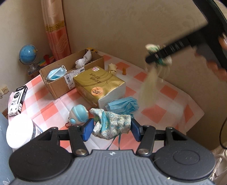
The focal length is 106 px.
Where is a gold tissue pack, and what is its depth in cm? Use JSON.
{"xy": [99, 84], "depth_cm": 27.3}
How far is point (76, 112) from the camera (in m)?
0.236
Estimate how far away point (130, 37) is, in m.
0.392
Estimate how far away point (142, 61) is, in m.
0.419
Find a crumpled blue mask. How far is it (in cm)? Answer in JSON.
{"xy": [123, 105], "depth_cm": 26.3}
